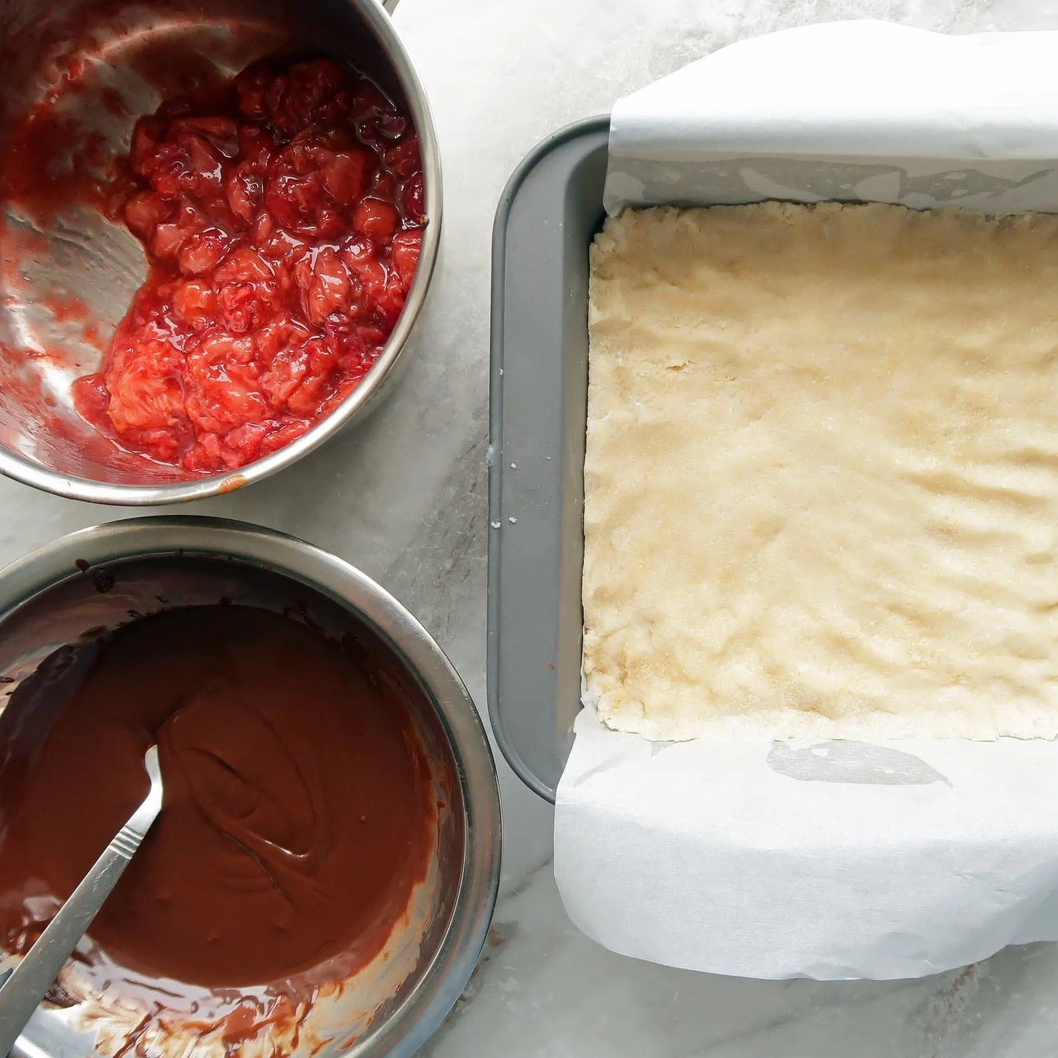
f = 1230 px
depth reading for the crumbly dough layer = 46 cm
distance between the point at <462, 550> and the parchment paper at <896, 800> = 19 cm
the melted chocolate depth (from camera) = 45 cm
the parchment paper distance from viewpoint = 43 cm
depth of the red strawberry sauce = 45 cm
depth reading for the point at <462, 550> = 50 cm
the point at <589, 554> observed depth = 45 cm
